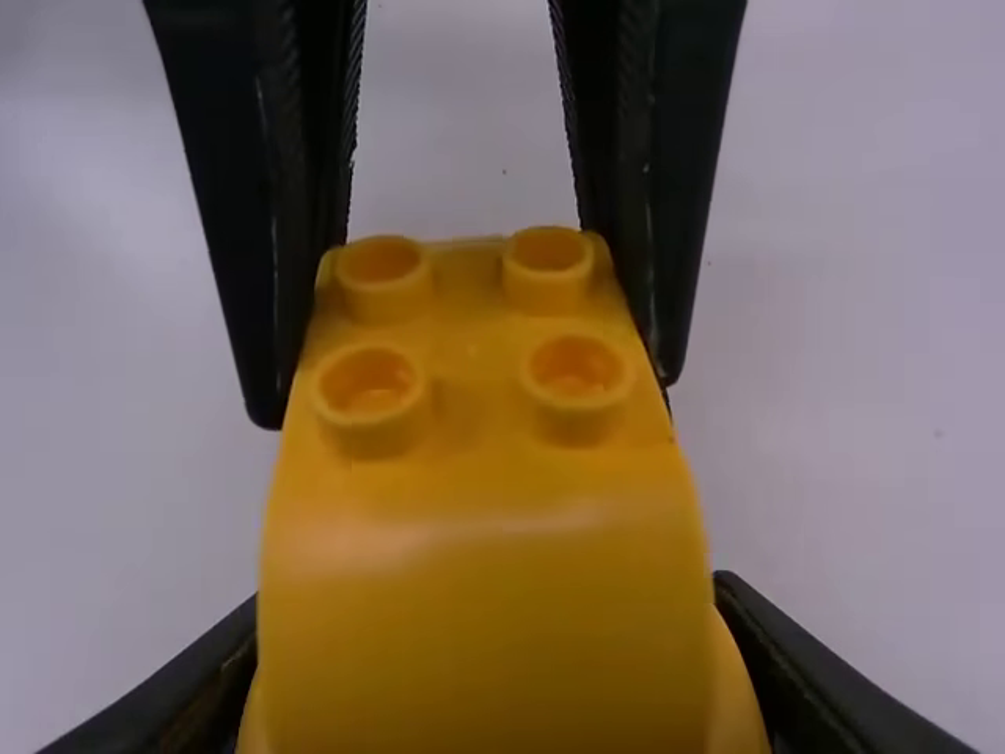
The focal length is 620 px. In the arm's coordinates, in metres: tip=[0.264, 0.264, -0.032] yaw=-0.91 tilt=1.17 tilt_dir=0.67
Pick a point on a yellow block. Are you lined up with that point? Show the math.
Yellow block: pixel (487, 581)
Where the gripper would land, going straight down: (508, 610)
Error right in the picture ~ -0.002 m
Error up in the picture ~ -0.014 m, ignoring height (the point only appears above the landing spot because of the viewpoint)
Picture right, in the arm's axes = (cos(yaw), sin(yaw)) = (cos(-0.91), sin(-0.91)) = (0.614, -0.790)
Picture up, in the arm's axes = (-sin(yaw), cos(yaw)) = (0.790, 0.614)
Move = error right * picture right + error up * picture up = -0.002 * (0.614, -0.790) + (-0.014) * (0.790, 0.614) = (-0.012, -0.007) m
New position = tip + move = (0.264, 0.264) + (-0.012, -0.007) = (0.252, 0.257) m
Distance to move = sqrt((-0.012)**2 + (-0.007)**2) = 0.014 m
Lined up (within 0.02 m)? 0.014 < 0.02, so yes
